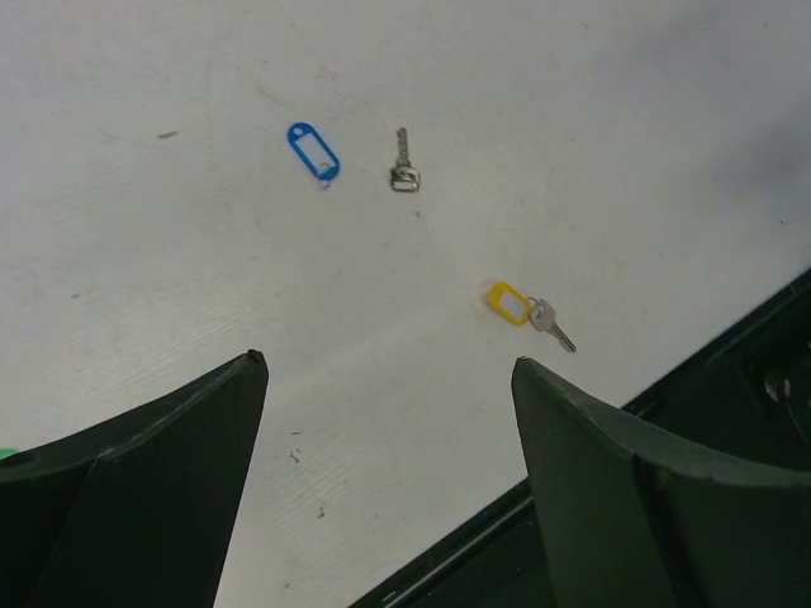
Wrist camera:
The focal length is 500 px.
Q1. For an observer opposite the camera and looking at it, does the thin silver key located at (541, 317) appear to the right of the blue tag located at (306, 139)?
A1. no

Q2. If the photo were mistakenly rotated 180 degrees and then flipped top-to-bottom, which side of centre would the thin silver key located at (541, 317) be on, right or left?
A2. left

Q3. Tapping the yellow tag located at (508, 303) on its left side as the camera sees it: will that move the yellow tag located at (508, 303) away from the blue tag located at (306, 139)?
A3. yes

